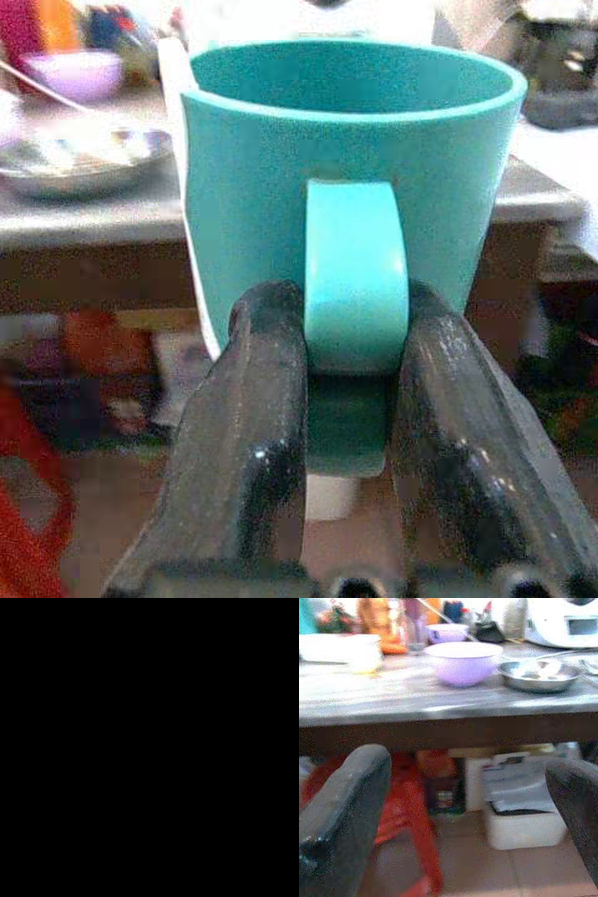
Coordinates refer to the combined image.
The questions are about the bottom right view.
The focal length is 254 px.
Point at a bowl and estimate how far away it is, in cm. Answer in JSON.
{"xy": [462, 661], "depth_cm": 42.9}
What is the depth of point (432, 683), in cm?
49.9
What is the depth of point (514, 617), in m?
0.935
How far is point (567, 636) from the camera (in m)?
0.747
